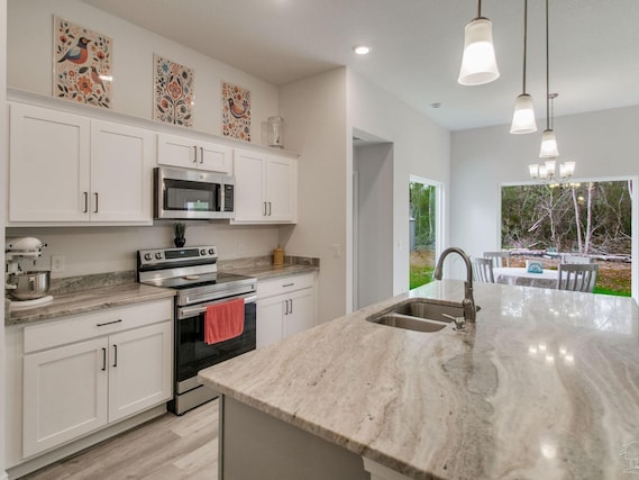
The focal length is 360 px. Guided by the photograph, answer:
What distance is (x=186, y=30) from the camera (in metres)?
3.05

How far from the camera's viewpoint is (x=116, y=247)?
2.87 m

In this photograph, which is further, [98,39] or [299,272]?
[299,272]

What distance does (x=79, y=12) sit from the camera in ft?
8.70

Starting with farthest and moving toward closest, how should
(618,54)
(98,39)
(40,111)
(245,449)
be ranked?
(618,54) > (98,39) > (40,111) > (245,449)

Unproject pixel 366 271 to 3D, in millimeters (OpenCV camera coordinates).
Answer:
(644, 429, 4954)

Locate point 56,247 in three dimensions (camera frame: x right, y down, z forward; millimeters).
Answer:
(-1815, 55, 2540)

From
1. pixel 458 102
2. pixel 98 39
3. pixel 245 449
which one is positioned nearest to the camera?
pixel 245 449

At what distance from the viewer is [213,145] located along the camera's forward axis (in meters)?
3.27

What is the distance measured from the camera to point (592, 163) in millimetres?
5145

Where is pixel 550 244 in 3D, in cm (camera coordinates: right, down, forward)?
(361, 7, 564)

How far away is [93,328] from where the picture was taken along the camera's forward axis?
2218mm

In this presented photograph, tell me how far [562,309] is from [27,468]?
10.3 feet

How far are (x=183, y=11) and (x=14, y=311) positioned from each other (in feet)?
7.64

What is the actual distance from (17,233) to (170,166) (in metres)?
1.08

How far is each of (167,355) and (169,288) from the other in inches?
18.9

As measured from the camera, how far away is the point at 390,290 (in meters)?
4.70

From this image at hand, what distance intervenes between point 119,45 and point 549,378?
349cm

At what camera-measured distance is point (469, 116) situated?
540 cm

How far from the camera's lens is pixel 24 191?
216cm

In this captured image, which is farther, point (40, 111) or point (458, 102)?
point (458, 102)

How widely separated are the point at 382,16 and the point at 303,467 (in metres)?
2.98

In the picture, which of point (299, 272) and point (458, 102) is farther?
point (458, 102)
